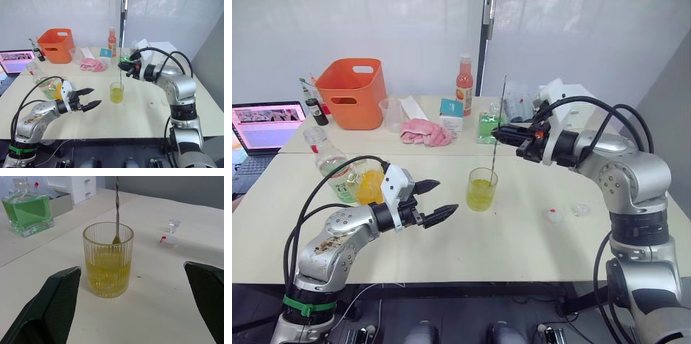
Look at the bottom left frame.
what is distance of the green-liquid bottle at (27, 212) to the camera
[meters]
The green-liquid bottle at (27, 212) sits 0.360 m from the camera.
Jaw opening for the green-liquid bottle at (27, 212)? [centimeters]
The estimated width of the green-liquid bottle at (27, 212) is 10.6 cm.
